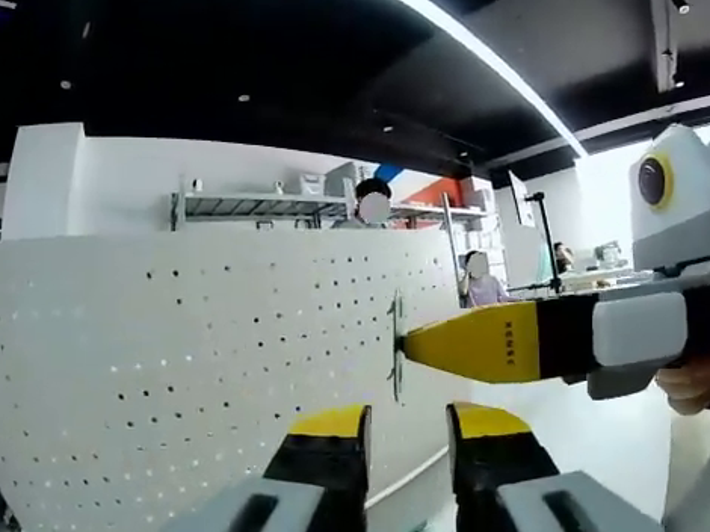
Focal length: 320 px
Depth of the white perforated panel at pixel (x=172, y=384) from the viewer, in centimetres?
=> It's about 24.4 centimetres away.
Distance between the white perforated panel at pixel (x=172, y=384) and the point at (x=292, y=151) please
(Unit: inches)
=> About 127.1 inches, straight-line.
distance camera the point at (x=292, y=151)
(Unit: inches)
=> It's 124.5 inches away.
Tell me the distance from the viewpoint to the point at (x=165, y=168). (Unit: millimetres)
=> I'd estimate 2356 millimetres.
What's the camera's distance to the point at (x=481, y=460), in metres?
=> The camera is 0.067 metres from the point at (x=481, y=460).
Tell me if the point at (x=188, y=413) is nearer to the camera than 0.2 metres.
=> No.
